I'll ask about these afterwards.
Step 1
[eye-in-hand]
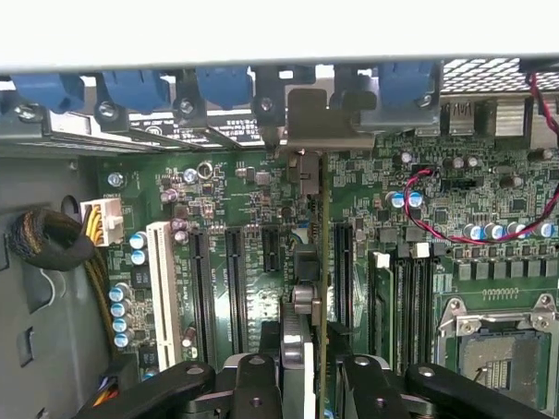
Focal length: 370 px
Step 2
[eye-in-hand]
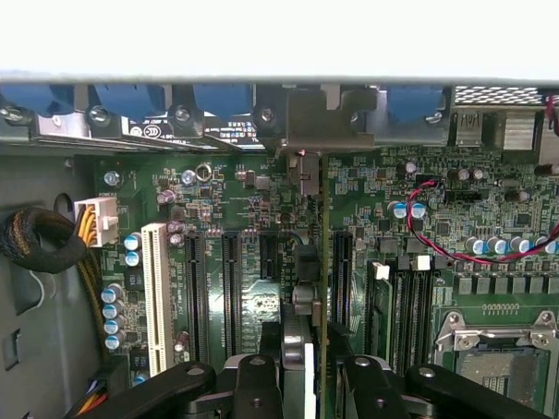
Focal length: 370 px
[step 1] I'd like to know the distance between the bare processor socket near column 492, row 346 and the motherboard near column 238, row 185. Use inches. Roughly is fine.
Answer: 7 inches
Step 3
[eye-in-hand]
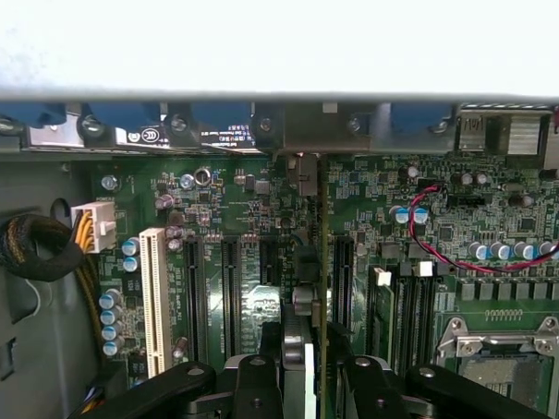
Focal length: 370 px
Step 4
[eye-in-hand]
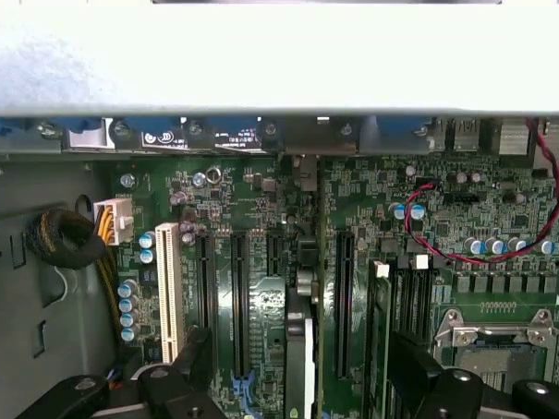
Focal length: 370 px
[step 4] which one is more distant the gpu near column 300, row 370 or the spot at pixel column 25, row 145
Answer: the gpu near column 300, row 370
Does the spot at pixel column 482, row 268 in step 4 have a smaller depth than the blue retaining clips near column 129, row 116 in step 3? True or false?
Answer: false
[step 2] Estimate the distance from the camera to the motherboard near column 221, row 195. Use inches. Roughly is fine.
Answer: 8 inches
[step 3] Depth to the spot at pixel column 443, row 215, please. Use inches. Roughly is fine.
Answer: 8 inches
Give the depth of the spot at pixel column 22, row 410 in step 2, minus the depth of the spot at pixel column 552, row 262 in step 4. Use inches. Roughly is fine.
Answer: -2 inches
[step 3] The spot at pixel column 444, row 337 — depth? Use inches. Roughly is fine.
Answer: 8 inches
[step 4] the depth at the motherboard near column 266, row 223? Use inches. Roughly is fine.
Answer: 8 inches
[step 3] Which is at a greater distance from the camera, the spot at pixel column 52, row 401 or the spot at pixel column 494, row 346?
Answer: the spot at pixel column 494, row 346
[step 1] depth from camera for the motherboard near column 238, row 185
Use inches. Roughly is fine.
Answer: 8 inches
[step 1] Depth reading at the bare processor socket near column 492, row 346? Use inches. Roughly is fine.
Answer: 8 inches
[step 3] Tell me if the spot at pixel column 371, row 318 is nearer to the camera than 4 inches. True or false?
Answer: false
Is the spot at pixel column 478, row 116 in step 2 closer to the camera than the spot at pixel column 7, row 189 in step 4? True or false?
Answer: false
